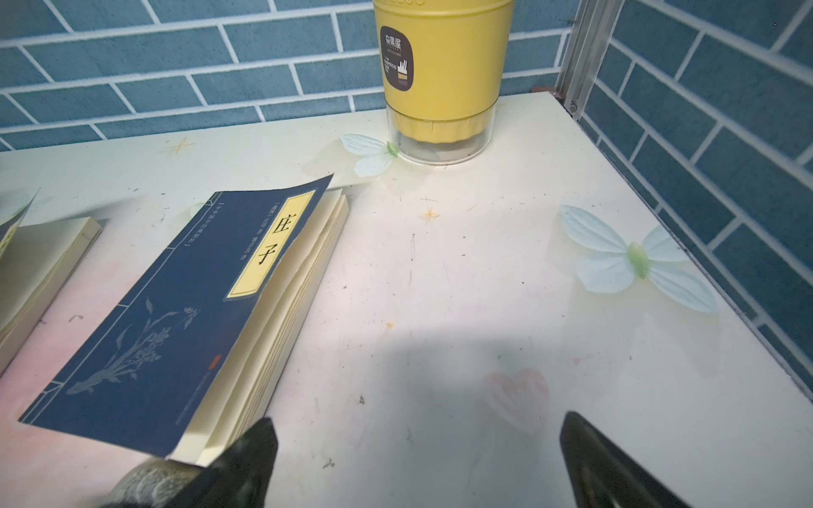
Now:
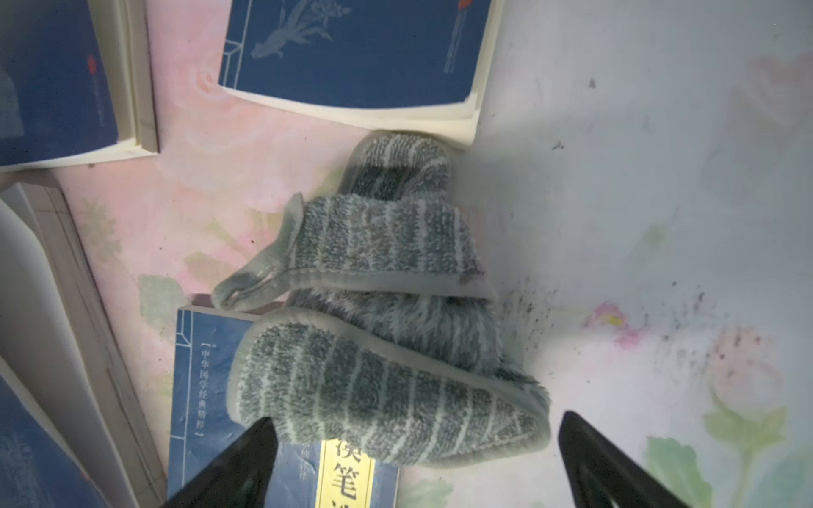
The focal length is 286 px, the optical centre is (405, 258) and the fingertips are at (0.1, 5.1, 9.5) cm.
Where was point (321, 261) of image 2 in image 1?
out of view
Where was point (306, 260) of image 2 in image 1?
out of view
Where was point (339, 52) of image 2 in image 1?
[136, 390]
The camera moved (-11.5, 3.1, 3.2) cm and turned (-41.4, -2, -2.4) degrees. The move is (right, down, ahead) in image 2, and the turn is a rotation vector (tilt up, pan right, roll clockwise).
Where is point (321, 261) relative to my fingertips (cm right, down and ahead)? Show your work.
Match in image 1: out of view, so can't triangulate
Depth by eye ≈ 11.2 cm
Right of the camera = (x − centre x) × depth / focal length = (321 − 405) × 11.2 / 286 = -3.3 cm
Down from the camera = (y − centre y) × depth / focal length = (261 − 258) × 11.2 / 286 = 0.1 cm
From the fingertips = (right, down, depth) − fingertips = (-3.3, 0.1, 11.2) − (0.1, 5.1, 9.5) = (-3.4, -5.0, 1.7) cm
If I closed now, would that point be between the fingertips? no
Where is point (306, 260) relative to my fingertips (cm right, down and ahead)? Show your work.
Match in image 1: out of view, so can't triangulate
Depth by eye ≈ 11.2 cm
Right of the camera = (x − centre x) × depth / focal length = (306 − 405) × 11.2 / 286 = -3.9 cm
Down from the camera = (y − centre y) × depth / focal length = (260 − 258) × 11.2 / 286 = 0.1 cm
From the fingertips = (right, down, depth) − fingertips = (-3.9, 0.1, 11.2) − (0.1, 5.1, 9.5) = (-4.0, -5.0, 1.7) cm
If I closed now, would that point be between the fingertips? no
